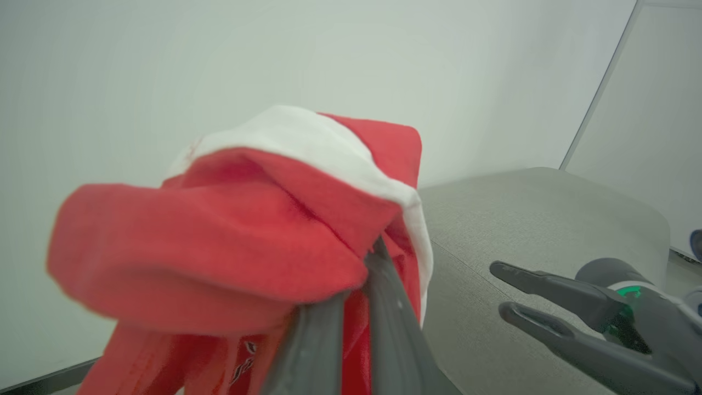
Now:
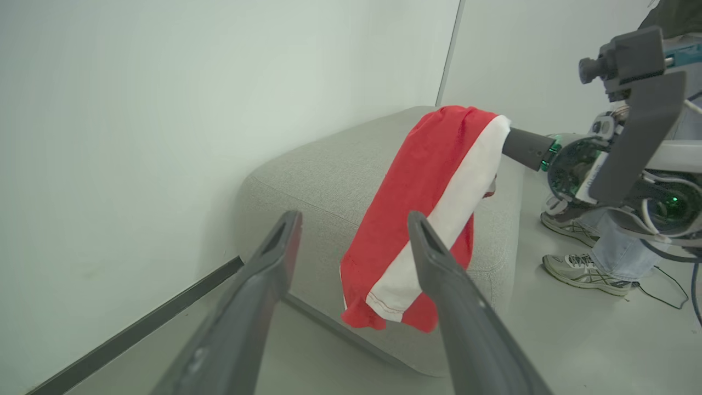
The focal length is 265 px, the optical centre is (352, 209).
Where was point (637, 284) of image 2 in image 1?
out of view
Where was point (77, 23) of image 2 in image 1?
[308, 83]
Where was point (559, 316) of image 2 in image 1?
out of view
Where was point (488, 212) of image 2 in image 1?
hidden
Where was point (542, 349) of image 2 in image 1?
out of view
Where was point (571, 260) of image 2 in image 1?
out of view
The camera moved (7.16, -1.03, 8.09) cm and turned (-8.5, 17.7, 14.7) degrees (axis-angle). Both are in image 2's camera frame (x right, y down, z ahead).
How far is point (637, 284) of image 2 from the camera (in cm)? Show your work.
In image 1: out of view, so can't triangulate
Depth ≈ 84.5 cm
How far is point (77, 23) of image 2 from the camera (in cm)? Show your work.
In image 1: (308, 83)
Lens distortion: too large to triangulate
Depth ≈ 30.4 cm
